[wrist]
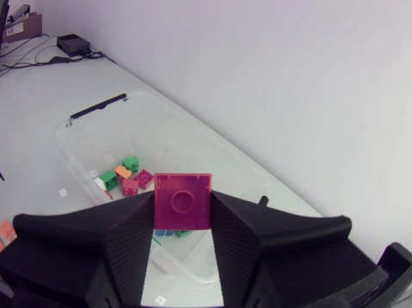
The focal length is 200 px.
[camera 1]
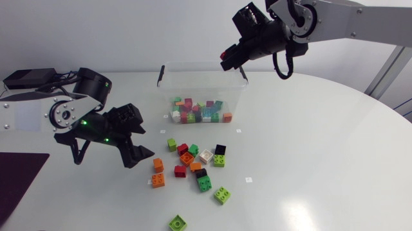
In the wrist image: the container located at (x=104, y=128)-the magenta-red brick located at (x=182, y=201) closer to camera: the magenta-red brick
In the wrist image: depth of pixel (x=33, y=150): 34 cm
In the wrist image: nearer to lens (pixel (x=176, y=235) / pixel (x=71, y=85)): pixel (x=176, y=235)
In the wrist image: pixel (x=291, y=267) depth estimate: 4 cm
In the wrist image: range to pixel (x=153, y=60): 63 cm
